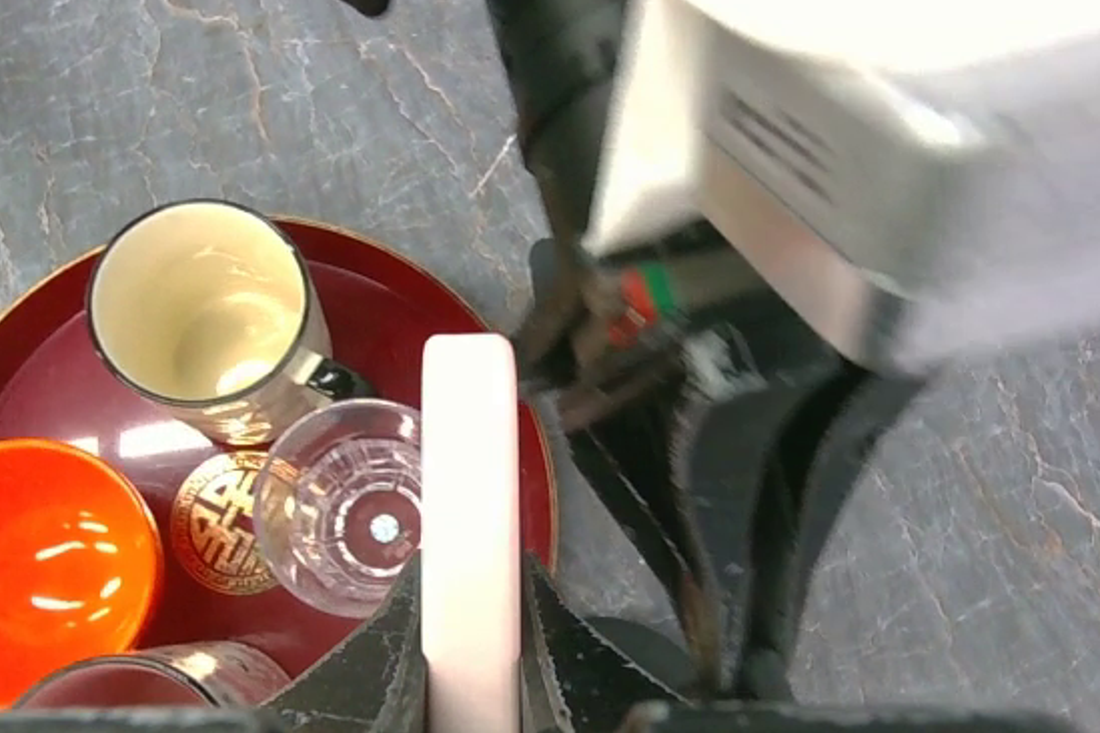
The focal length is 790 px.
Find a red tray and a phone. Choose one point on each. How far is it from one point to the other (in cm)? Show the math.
Red tray: at (23, 379), depth ≈ 38.9 cm
Phone: at (469, 489), depth ≈ 9.6 cm
Offset in the image plane ≈ 23.6 cm
Depth offset = 38.9 - 9.6 = 29.3 cm
Total distance = √(offset in the image plane² + depth offset²) = √(23.6² + 29.3²) = 37.6 cm
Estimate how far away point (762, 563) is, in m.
0.186
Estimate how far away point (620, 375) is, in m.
0.149
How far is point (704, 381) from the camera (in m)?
0.117
